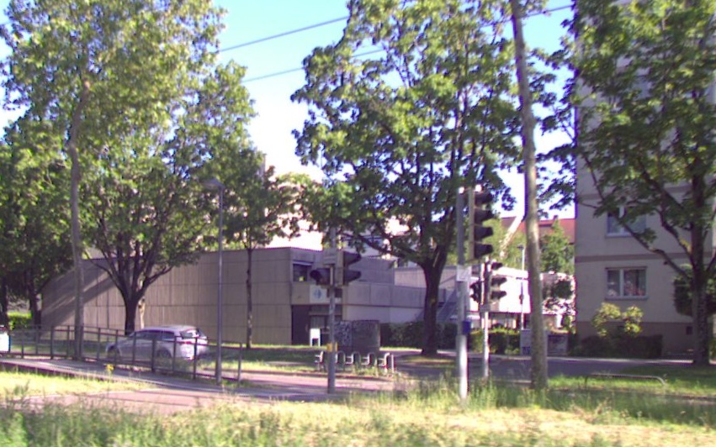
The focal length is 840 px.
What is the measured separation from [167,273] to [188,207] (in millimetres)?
3870

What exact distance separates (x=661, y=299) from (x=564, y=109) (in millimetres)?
14094

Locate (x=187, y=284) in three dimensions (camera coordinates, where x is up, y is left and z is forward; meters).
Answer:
(-3.71, 10.88, 52.23)

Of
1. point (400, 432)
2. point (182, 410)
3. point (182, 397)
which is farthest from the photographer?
point (182, 397)

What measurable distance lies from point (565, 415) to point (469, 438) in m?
3.60

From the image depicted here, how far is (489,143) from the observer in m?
37.9

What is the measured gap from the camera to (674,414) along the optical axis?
39.8 ft

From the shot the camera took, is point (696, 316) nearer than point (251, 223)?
Yes

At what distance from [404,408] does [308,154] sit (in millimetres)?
25244

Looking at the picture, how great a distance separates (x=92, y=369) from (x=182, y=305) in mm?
32148

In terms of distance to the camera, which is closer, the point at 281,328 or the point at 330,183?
the point at 330,183

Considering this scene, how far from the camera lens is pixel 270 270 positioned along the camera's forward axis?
4889cm

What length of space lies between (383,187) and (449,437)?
26748 mm

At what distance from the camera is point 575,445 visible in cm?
930

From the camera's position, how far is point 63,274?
1926 inches

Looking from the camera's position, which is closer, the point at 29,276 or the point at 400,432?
the point at 400,432

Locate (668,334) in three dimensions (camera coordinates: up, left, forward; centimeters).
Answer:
(-473, -1305, 3825)

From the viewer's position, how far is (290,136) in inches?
1450

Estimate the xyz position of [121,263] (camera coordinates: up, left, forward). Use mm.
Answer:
(-1995, 12602, 43427)

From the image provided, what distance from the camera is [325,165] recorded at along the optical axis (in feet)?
105

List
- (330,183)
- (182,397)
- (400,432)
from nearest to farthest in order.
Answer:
(400,432), (182,397), (330,183)

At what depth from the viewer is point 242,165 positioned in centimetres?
3765

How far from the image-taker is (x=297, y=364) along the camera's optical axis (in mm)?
32185
